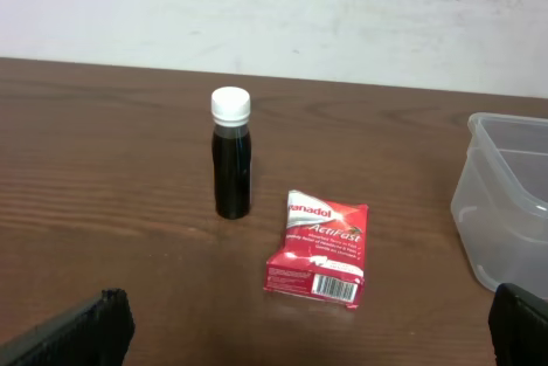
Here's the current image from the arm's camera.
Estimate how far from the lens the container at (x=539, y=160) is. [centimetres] 33.6 cm
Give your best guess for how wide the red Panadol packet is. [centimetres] 5.9 cm
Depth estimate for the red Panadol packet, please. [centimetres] 26.6 cm
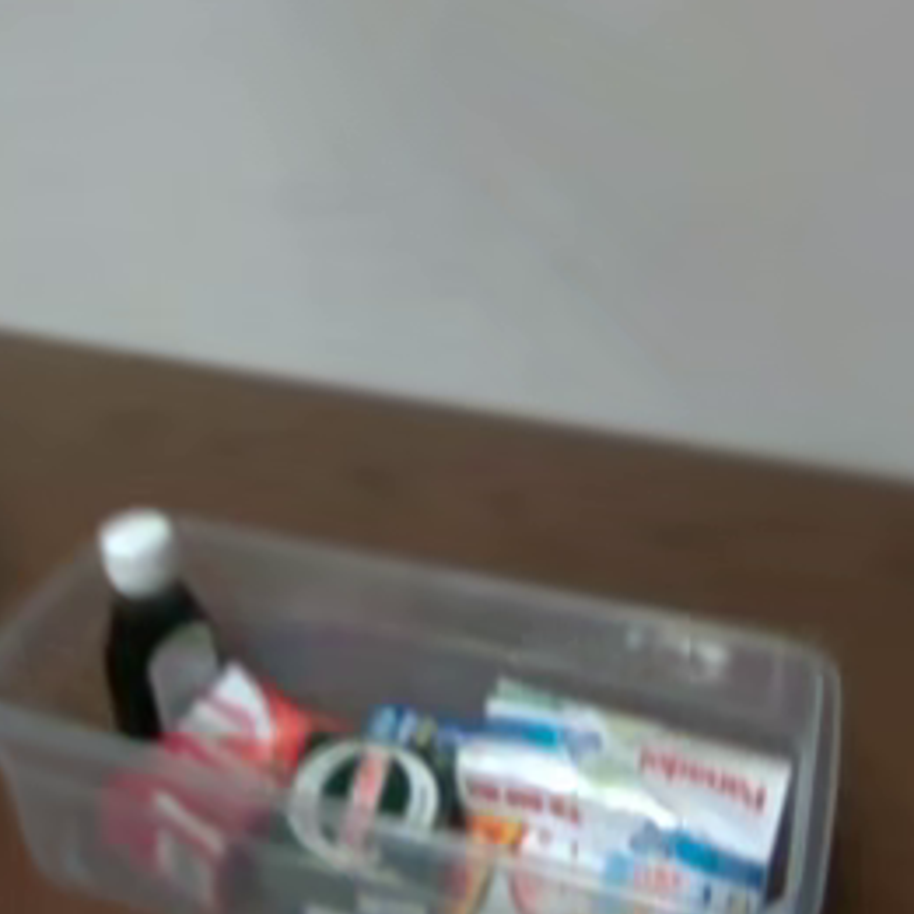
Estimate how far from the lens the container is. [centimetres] 50.0 cm
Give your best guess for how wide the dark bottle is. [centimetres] 4.2 cm
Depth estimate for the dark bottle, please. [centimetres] 49.1 cm
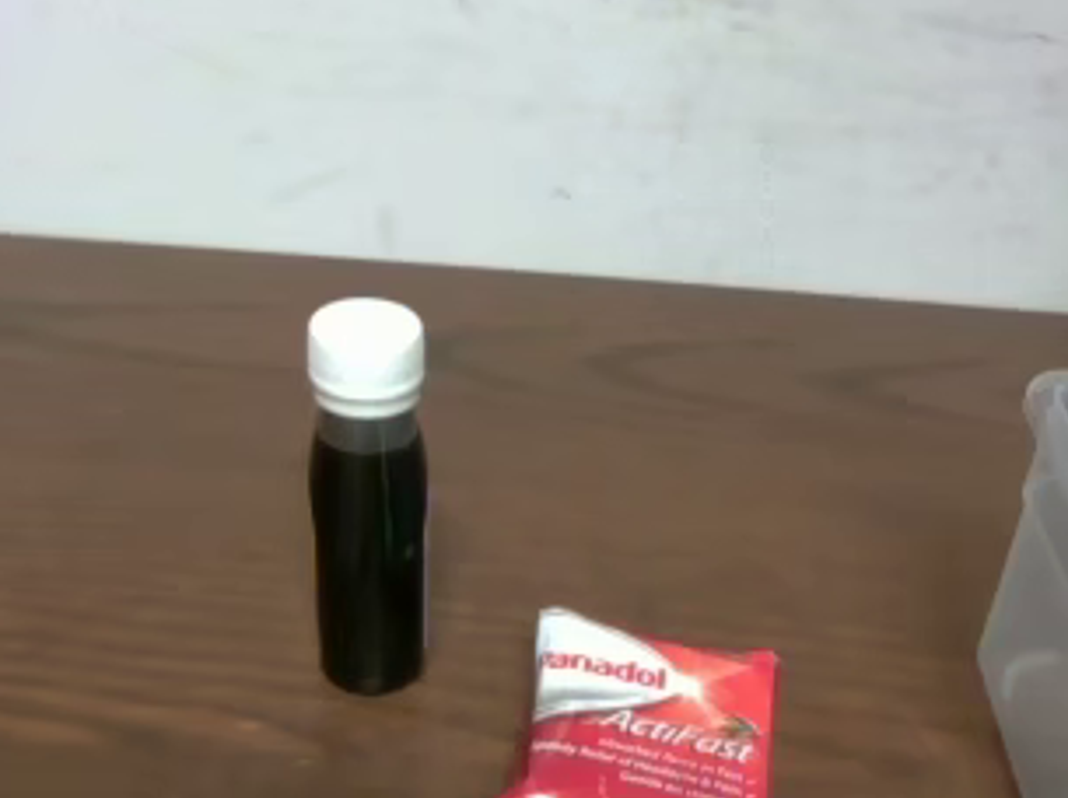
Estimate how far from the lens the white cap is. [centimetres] 28.4 cm
